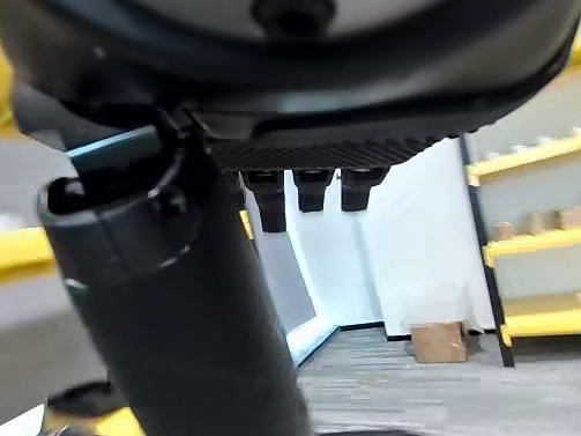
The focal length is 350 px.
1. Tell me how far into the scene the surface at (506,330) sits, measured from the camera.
1.550 m
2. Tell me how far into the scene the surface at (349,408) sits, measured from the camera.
1.573 m
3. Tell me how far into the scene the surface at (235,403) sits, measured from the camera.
0.067 m
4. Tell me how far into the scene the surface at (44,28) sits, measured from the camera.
0.047 m
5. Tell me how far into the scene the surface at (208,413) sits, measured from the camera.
0.067 m
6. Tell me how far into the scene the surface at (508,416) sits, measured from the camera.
1.239 m
